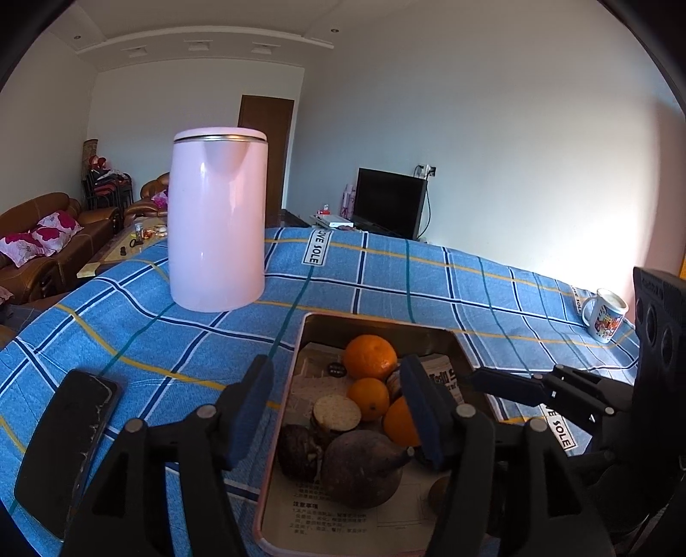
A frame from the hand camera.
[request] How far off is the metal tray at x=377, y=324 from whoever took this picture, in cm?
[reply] About 24.3 cm.
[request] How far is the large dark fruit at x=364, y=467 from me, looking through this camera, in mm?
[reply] About 113 mm.
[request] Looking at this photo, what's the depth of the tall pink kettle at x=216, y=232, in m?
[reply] About 0.262 m.
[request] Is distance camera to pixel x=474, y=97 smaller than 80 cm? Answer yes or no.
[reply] No.
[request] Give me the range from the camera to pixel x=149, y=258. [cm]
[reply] About 32.8 cm.
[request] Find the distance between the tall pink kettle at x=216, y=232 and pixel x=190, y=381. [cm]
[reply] About 16.0 cm.
